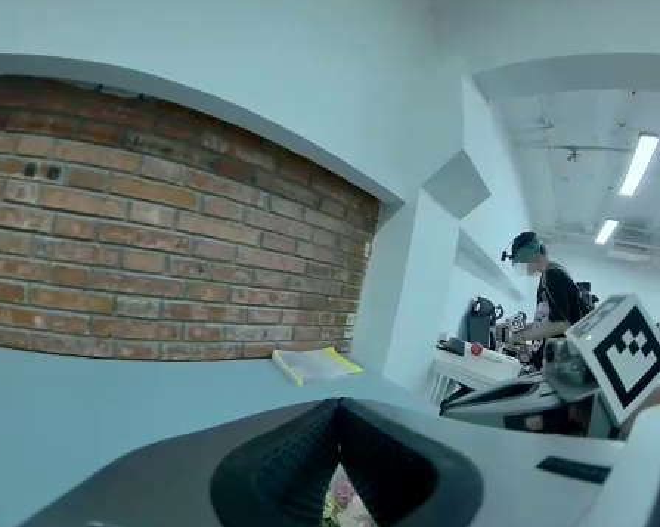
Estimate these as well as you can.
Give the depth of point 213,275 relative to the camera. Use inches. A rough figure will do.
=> 23 in
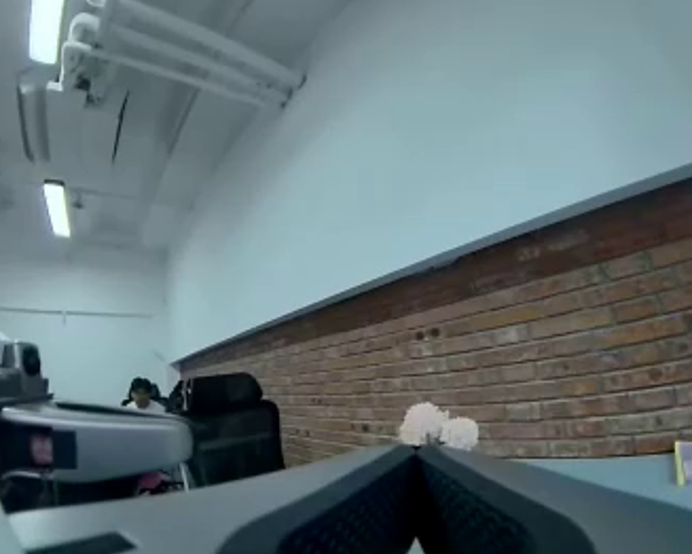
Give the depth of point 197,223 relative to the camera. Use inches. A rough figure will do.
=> 139 in
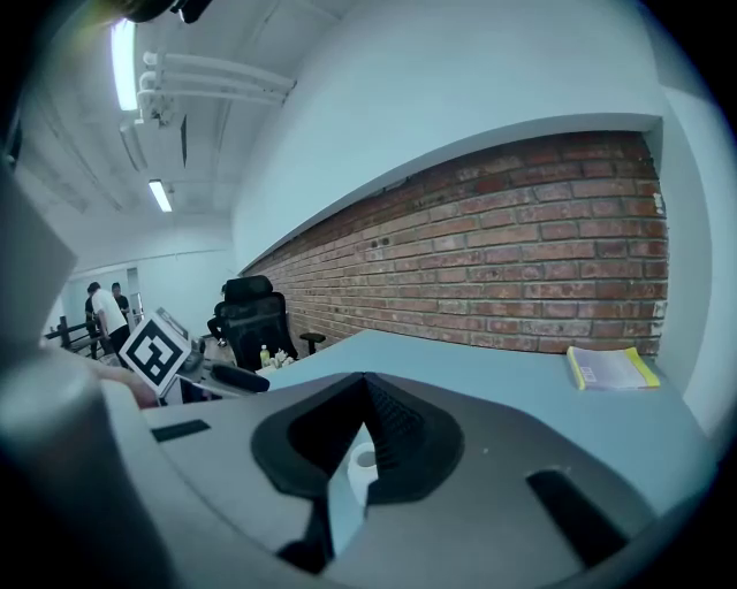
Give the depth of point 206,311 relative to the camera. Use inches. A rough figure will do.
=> 121 in
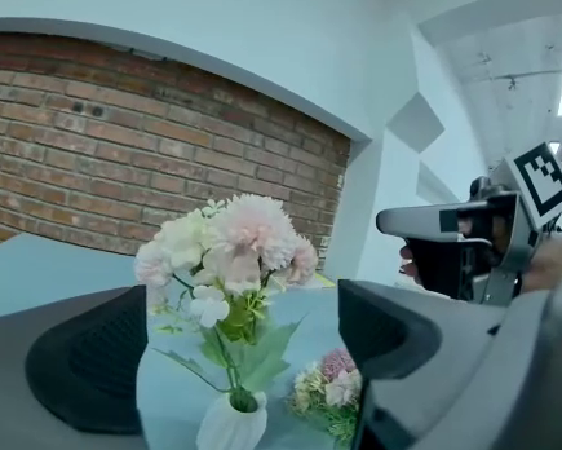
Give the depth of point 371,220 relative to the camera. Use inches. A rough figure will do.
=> 33 in
